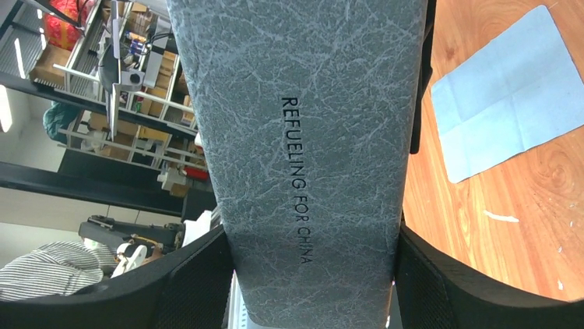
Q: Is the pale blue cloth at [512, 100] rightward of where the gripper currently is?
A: yes
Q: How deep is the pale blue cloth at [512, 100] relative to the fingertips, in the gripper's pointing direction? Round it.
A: 18 cm
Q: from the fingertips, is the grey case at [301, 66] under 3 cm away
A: no
